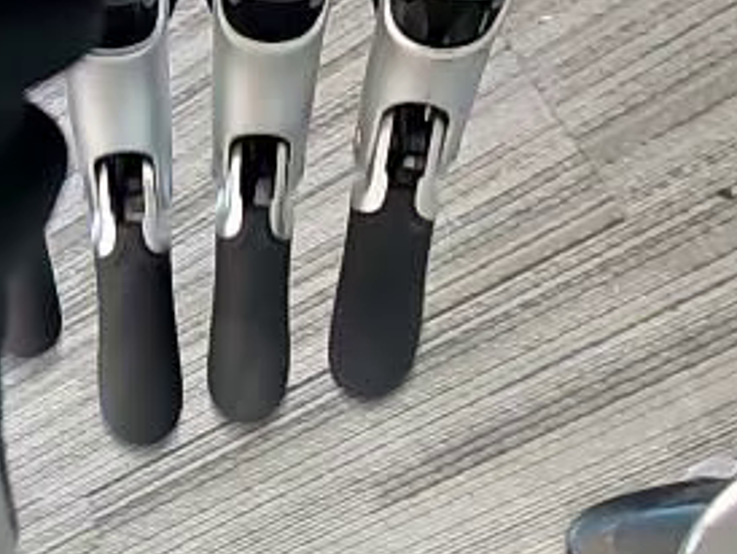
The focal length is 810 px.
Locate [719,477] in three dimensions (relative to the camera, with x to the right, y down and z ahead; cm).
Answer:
(20.2, 11.9, 54.2)

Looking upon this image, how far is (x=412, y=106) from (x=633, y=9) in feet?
1.73

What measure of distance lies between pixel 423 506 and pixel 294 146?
18.36 inches

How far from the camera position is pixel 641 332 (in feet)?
1.87

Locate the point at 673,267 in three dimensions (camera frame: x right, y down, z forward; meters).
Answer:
(0.188, -0.006, 0.572)

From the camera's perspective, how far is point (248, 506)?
0.58 m

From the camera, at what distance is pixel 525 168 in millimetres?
597

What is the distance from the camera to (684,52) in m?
0.59

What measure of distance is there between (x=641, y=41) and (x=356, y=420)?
31.9cm

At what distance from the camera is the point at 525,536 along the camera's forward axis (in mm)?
566

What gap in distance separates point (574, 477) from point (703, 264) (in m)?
0.16

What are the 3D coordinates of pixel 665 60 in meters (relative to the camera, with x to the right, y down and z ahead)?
(0.190, -0.142, 0.590)

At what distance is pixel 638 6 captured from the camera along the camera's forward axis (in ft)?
1.96

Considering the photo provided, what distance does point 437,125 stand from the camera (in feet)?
0.41

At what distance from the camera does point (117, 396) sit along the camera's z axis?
13.1 cm

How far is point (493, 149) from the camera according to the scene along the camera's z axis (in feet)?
1.98

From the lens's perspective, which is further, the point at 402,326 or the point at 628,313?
the point at 628,313

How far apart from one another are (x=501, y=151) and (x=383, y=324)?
1.599 feet

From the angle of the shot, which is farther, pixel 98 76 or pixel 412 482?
pixel 412 482

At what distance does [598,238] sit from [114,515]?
0.40 meters
